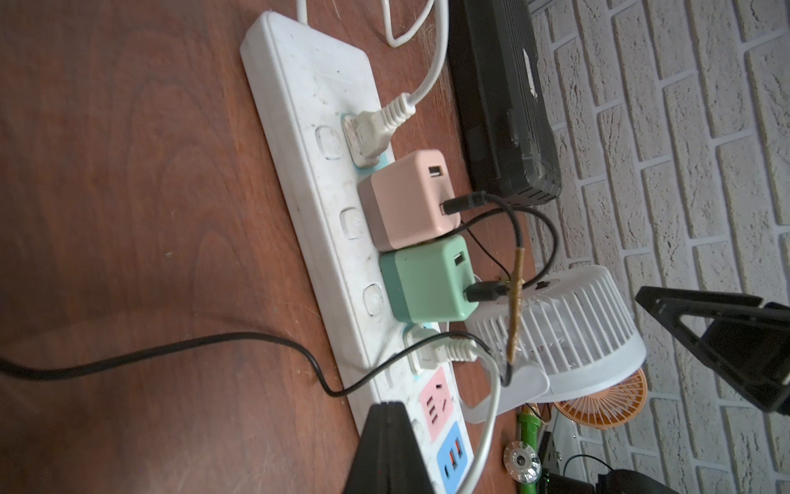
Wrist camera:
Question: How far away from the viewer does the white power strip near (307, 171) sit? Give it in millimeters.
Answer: around 139 millimetres

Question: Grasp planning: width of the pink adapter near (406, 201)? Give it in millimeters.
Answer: around 50 millimetres

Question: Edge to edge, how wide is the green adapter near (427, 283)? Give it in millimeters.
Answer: around 50 millimetres

